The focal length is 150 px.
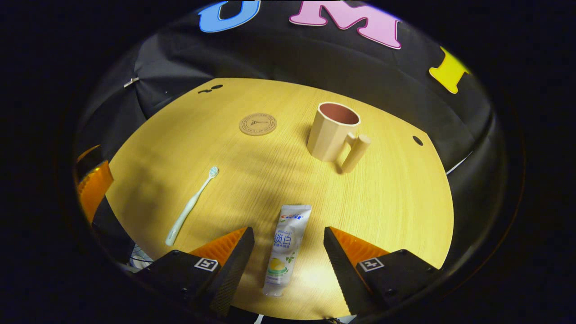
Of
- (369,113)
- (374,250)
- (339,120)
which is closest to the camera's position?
(374,250)

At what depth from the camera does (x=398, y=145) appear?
33.1cm

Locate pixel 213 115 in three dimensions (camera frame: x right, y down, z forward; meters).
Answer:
(-0.217, -0.164, 0.353)

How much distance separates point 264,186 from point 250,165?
54mm

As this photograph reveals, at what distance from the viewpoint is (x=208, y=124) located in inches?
12.78

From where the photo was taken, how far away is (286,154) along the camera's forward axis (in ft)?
0.904

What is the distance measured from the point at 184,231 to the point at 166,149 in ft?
0.784

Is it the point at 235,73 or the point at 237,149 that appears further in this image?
the point at 235,73

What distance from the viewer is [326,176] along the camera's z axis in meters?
0.250

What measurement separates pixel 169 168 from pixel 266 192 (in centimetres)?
22.3

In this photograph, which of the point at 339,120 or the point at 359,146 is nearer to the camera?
the point at 359,146

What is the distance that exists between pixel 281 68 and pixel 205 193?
1.870 ft

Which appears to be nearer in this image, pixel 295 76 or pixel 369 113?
pixel 369 113

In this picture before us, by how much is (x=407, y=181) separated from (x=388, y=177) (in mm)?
64

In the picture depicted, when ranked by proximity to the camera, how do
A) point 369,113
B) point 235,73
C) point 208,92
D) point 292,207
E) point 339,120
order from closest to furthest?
1. point 292,207
2. point 339,120
3. point 369,113
4. point 208,92
5. point 235,73

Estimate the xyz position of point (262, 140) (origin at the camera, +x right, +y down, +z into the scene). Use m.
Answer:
(-0.055, -0.062, 0.297)

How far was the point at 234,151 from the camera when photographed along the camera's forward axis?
0.271 meters

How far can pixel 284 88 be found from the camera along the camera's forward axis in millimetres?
482

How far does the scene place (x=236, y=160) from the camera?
0.846ft

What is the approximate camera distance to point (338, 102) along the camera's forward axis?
44.0cm

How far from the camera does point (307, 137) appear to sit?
31.1 centimetres

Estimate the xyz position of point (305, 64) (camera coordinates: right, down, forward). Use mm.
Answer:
(61, -425, 405)

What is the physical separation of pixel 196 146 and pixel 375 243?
408 mm
